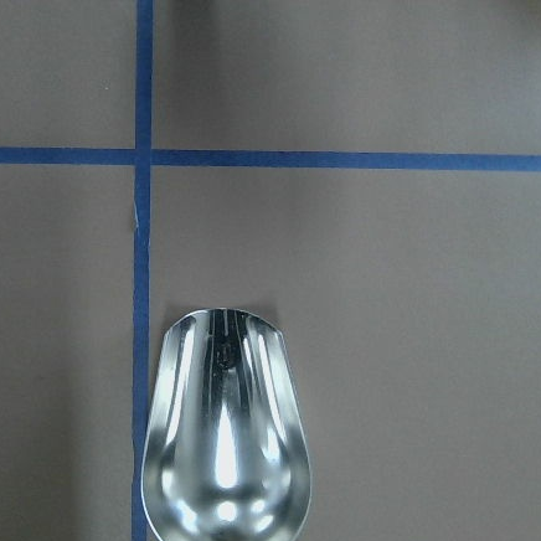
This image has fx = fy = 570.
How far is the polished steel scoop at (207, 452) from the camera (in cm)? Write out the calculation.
True size ≈ 9.6 cm
Edge pixels: (144, 452), (307, 452)
Apparent size = 307 - 144 = 163 px
Depth = focal length * true size / apparent size = 570 * 9.6 / 163 = 33.6 cm
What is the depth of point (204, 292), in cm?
35.8
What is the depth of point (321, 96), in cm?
35.5
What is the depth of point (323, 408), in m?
0.363
